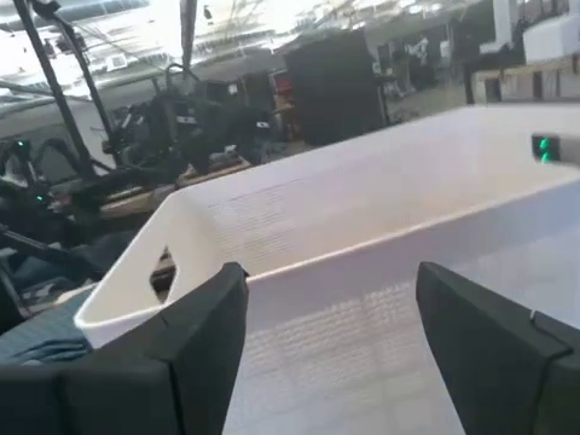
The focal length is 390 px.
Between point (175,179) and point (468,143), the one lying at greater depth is point (175,179).
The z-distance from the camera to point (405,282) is 18.1 centimetres.
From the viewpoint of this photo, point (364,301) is 18.1 centimetres away.
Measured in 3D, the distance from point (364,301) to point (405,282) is 2.1 centimetres.
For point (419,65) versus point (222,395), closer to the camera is point (222,395).
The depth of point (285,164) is 46.6 centimetres.
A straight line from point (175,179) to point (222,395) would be 67.5 centimetres long.
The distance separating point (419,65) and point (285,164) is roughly 476.7 centimetres.
